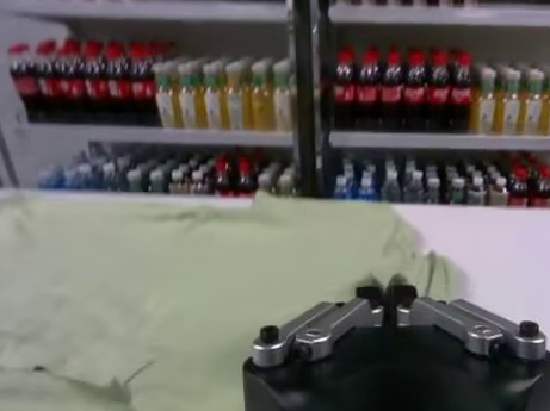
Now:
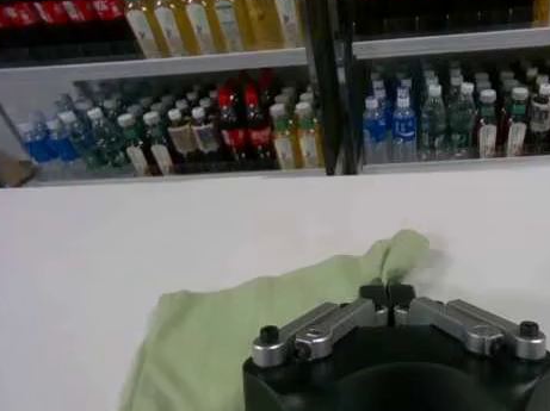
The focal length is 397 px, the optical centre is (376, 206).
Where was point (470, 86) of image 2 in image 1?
[420, 173]
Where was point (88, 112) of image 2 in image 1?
[103, 166]
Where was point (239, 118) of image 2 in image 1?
[231, 183]
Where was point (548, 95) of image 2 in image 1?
[479, 186]
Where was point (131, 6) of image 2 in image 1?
[161, 90]
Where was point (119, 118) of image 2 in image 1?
[129, 173]
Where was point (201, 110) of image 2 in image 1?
[200, 173]
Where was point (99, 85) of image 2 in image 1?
[112, 146]
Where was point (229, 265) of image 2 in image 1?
[235, 235]
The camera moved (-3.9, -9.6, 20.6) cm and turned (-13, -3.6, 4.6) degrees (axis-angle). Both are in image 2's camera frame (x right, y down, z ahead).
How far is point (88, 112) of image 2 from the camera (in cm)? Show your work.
Match in image 1: (103, 166)
Lens distortion: small
Corrected for the turn = (103, 166) rotated by (13, 3.6, -4.6) degrees = (122, 97)
Shift in x = 122 - 88 = 34 px
Pixels from centre = 122 - 376 = -254 px
Depth = (focal length × move right - pixels from centre × move ahead) / shift = (397 × (-3.9) - (-254) × 20.6) / 34 = (-1548.3 - (-5232.4)) / 34 = 3684.1 / 34 = 108.4 cm
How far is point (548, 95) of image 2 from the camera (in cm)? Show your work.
Match in image 1: (479, 186)
Lens distortion: small
Corrected for the turn = (479, 186) rotated by (13, 3.6, -4.6) degrees = (505, 82)
Shift in x = 505 - 548 = -43 px
Pixels from centre = 505 - 376 = 129 px
Depth = (focal length × move right - pixels from centre × move ahead) / shift = (397 × (-3.9) - 129 × 20.6) / (-43) = (-1548.3 - 2657.4) / (-43) = -4205.7 / (-43) = 97.8 cm
